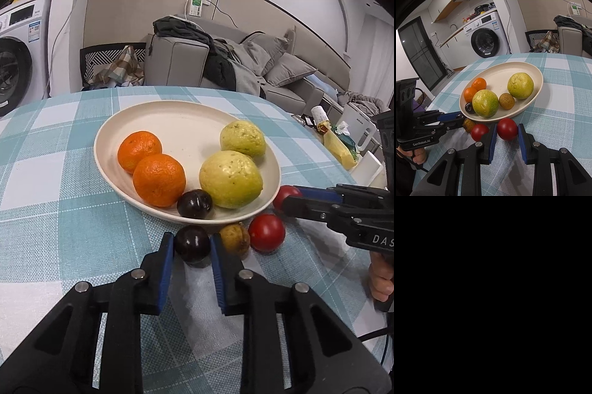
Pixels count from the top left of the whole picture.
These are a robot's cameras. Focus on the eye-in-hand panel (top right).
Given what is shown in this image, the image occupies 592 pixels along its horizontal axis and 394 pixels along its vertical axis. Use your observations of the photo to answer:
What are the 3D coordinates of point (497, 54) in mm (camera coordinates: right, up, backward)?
(37, 671, -1309)

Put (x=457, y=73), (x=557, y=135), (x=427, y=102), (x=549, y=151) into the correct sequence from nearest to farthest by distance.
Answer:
1. (x=549, y=151)
2. (x=557, y=135)
3. (x=427, y=102)
4. (x=457, y=73)

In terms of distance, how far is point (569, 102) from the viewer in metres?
0.14

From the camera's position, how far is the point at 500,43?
1.14 m

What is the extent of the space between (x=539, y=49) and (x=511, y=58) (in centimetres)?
124.5

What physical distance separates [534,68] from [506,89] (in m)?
0.09

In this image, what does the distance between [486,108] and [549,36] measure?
5.155ft

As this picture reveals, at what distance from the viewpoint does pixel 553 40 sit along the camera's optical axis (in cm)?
101.3

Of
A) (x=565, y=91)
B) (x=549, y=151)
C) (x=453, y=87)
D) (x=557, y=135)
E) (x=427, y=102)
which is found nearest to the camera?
(x=549, y=151)

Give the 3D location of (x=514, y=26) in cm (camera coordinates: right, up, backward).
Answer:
(22.5, 94.5, -91.9)

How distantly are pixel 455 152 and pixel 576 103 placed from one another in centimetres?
20.6

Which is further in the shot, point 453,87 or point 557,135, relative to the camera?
point 453,87

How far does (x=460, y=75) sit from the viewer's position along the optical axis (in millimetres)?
481

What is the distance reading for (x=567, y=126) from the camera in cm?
11.0

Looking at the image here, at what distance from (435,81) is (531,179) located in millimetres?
2755

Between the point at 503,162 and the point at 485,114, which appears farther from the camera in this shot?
the point at 485,114

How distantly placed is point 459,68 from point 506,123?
8.169ft

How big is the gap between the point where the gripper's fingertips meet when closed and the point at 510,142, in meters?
0.03

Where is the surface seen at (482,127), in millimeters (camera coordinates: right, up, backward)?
(-18, -45, -137)

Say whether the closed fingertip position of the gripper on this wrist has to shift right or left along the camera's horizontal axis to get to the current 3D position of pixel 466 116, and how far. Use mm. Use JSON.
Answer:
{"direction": "left", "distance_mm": 74}

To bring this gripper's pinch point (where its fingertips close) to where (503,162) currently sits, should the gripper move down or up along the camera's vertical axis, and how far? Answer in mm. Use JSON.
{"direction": "down", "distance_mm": 52}

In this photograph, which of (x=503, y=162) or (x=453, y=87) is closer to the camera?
(x=503, y=162)

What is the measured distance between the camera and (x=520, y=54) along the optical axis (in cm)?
38.1

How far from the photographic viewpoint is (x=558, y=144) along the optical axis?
3.86 inches

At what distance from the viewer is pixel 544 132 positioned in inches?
4.81

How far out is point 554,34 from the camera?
3.276ft

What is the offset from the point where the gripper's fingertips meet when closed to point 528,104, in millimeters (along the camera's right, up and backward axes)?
(35, 35, -13)
